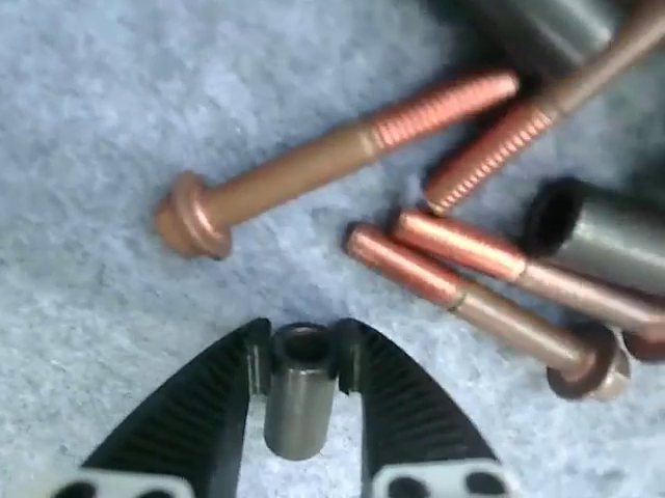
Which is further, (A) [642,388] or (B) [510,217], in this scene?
(A) [642,388]

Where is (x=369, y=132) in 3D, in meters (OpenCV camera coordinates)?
(0.009, -0.023, 0.101)

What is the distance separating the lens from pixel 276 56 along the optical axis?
97 mm

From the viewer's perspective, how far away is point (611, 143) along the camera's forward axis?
10.9 centimetres

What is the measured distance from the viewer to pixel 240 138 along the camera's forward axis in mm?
105

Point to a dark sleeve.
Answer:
[603,237]

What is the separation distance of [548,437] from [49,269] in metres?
0.153

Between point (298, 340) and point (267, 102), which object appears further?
point (298, 340)

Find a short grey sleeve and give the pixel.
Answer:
[299,392]

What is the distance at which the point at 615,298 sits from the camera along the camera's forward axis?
11.6 cm

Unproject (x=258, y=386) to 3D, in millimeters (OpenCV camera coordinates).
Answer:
(-16, 35, 112)

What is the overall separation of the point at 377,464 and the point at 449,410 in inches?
0.79

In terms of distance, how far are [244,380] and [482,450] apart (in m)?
0.053

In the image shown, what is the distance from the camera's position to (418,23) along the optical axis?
0.310 feet

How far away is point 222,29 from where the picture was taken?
9.5 cm

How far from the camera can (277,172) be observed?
0.104m

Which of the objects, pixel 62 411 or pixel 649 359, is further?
pixel 62 411

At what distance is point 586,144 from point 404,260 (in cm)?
4.9

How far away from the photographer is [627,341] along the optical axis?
12.4 centimetres
